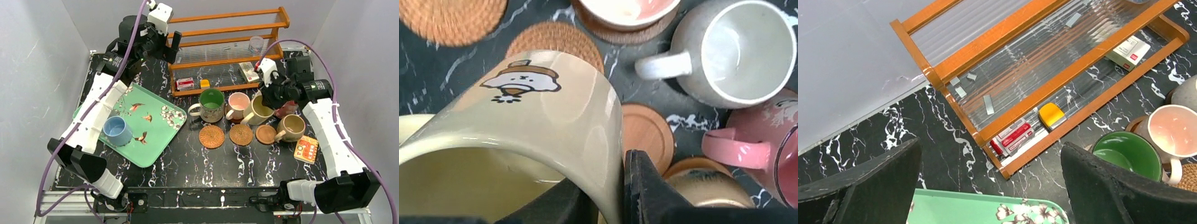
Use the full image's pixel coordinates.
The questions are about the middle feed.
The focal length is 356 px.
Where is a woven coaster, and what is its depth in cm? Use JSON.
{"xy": [558, 41], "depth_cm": 33.9}
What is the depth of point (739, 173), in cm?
38.4
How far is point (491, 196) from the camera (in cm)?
16.2
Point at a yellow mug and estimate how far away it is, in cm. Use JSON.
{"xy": [498, 140], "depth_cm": 9.1}
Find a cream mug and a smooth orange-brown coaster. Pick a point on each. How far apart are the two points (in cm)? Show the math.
Cream mug: at (734, 61), depth ≈ 34.7 cm
Smooth orange-brown coaster: at (648, 128), depth ≈ 36.0 cm
Difference across the image ≈ 10.6 cm
Depth difference = 36.0 − 34.7 = 1.3 cm
Total distance = √(difference across the image² + depth difference²) = √(10.6² + 1.3²) = 10.7 cm
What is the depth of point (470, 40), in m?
0.333
